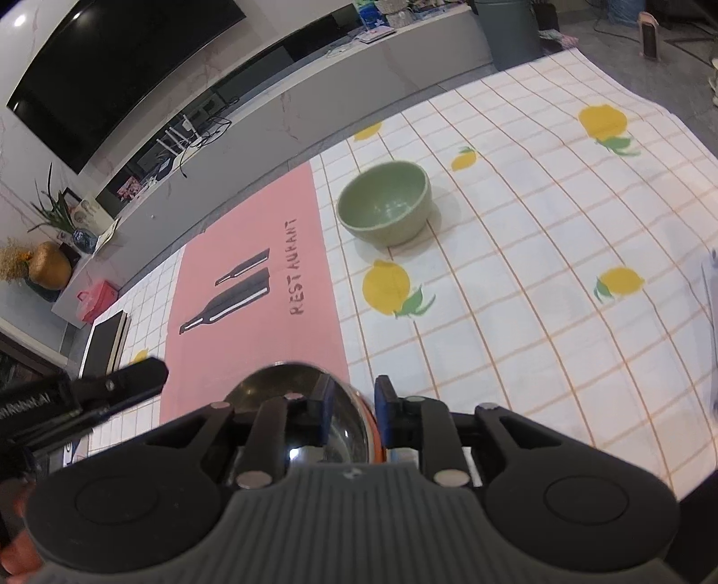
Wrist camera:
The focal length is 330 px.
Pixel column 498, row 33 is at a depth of 90.1 cm.
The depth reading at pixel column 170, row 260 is 56.4 cm.
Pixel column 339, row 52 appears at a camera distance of 114.6 cm.
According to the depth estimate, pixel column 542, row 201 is 27.2 cm from the camera.
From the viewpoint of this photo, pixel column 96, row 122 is 105.8 cm away.
